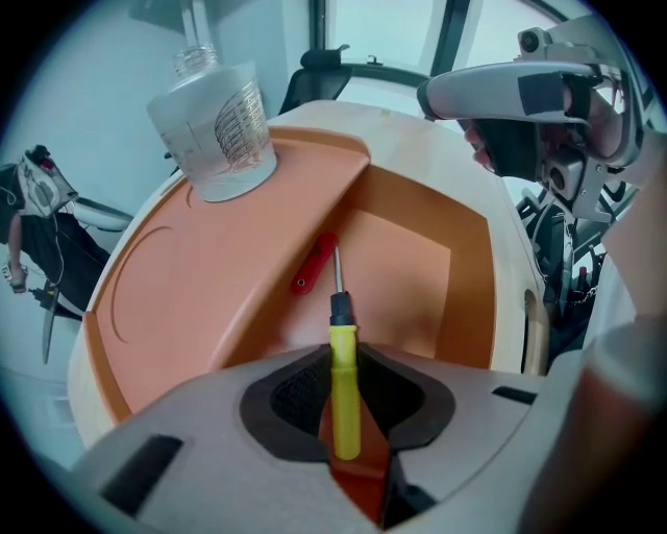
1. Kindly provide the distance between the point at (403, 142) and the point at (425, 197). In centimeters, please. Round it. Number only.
29
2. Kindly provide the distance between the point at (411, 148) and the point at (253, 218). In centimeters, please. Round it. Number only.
36
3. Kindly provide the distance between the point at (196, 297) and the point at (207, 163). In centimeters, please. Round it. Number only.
7
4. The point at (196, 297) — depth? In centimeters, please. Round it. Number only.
6
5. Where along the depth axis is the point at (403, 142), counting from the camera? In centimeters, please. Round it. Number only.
29
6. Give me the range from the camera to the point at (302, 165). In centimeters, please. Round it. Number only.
10
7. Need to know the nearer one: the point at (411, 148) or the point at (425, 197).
point at (425, 197)
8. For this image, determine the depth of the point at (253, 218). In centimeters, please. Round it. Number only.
8
